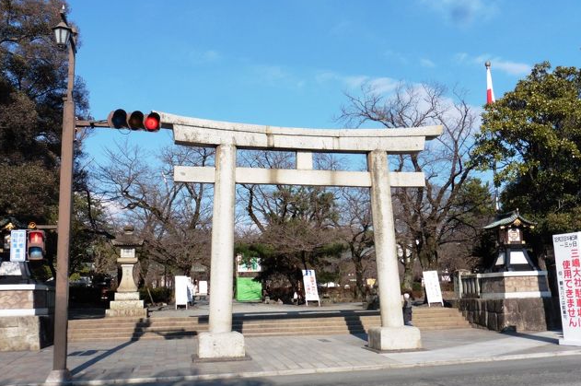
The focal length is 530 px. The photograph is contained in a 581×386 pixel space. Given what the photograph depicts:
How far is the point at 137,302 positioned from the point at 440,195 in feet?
53.5

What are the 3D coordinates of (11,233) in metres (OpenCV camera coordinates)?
(-8.93, 1.30, 17.01)

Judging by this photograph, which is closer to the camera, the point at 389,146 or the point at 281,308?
the point at 389,146

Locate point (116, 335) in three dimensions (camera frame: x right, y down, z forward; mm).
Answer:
(-6208, 5092, 18972)

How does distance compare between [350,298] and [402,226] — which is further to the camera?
[350,298]

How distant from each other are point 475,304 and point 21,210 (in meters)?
17.1

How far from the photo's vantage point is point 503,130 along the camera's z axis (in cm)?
2167

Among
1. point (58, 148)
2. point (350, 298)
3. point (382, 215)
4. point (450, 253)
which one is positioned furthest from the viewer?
point (450, 253)

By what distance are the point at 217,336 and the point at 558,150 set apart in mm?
16049

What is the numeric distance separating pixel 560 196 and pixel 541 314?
5835 millimetres

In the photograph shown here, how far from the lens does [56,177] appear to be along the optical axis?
19474mm

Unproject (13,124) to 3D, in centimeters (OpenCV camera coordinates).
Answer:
(-966, -237, 1852)

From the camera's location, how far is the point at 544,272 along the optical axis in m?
19.6

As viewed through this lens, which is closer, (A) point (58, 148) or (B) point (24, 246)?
(B) point (24, 246)

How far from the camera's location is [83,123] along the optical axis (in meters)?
11.2

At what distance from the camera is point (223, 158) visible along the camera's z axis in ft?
44.6

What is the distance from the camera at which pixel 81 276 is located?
5443cm

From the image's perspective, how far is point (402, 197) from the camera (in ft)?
94.1

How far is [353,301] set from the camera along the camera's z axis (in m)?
37.9

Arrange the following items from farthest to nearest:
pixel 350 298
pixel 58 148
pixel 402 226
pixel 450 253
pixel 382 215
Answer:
pixel 450 253, pixel 350 298, pixel 402 226, pixel 58 148, pixel 382 215

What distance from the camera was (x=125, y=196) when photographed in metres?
34.5

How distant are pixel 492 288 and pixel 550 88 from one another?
8828 mm

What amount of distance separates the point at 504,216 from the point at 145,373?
15.5m
